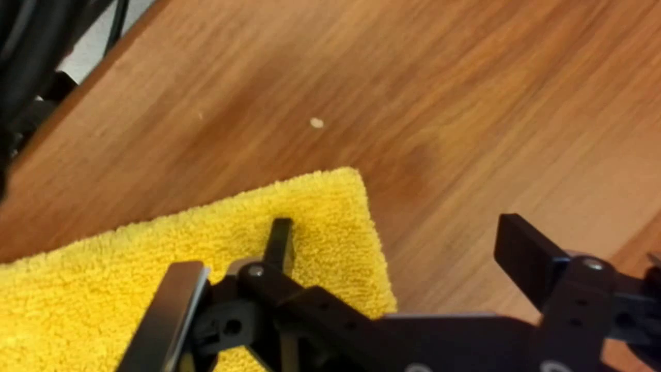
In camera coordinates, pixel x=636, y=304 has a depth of 107 mm.
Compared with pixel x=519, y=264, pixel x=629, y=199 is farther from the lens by 72 mm.
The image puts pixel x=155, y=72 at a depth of 153 mm.
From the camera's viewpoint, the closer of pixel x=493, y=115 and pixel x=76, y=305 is pixel x=76, y=305.
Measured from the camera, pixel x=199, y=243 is 164 mm away.
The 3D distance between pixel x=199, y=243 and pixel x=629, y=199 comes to 230 mm.
